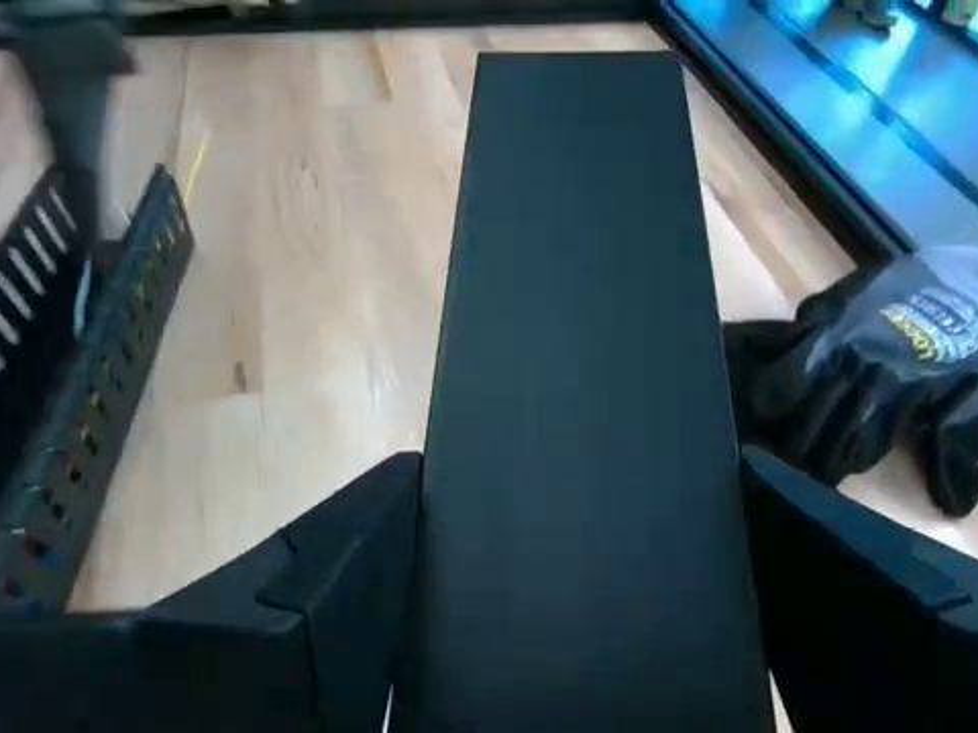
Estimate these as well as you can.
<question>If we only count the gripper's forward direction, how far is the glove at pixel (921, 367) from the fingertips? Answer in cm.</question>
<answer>16.2 centimeters</answer>
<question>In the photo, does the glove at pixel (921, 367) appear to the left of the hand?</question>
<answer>No</answer>
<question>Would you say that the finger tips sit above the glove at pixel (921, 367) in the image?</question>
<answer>No</answer>
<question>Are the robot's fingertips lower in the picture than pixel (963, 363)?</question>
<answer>Yes</answer>
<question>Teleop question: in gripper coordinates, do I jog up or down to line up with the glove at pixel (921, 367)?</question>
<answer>Down</answer>
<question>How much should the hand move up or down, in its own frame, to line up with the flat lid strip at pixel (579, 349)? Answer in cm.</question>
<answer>2.1 centimeters up</answer>
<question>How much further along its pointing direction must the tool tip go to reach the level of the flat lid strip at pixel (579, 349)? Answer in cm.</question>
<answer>0.5 centimeters</answer>
